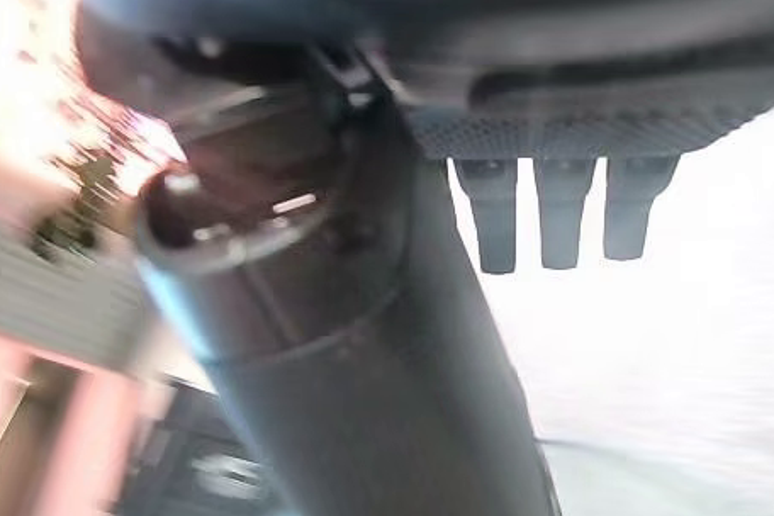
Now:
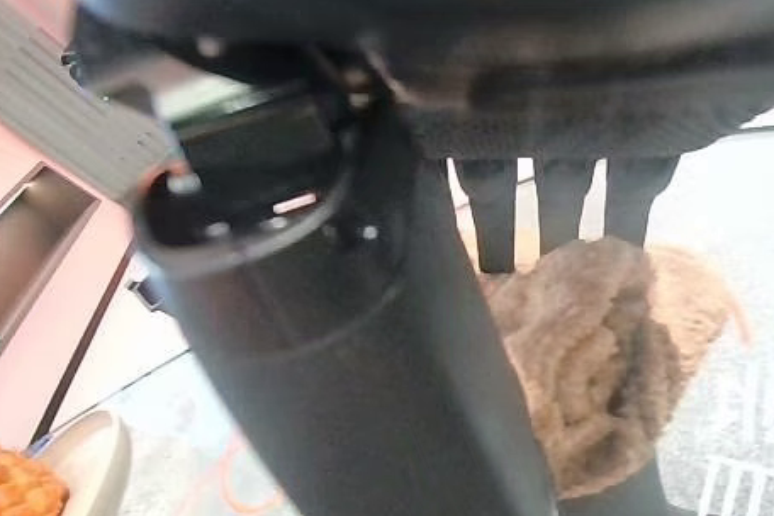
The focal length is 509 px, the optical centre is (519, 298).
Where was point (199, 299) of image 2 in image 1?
on the gripper
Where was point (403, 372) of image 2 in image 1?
on the gripper
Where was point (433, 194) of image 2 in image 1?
on the gripper
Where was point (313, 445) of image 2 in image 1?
on the gripper
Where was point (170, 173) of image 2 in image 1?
on the gripper
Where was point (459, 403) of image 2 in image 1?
on the gripper
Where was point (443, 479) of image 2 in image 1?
on the gripper
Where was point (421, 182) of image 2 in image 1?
on the gripper
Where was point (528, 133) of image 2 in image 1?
on the gripper
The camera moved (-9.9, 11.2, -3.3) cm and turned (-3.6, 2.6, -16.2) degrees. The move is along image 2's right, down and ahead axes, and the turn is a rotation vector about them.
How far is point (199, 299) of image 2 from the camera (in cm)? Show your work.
Same point in image 1: it moves with the camera, so can't triangulate
Depth ≈ 5.2 cm
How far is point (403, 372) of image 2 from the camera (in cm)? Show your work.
Same point in image 1: it moves with the camera, so can't triangulate
Depth ≈ 6.1 cm
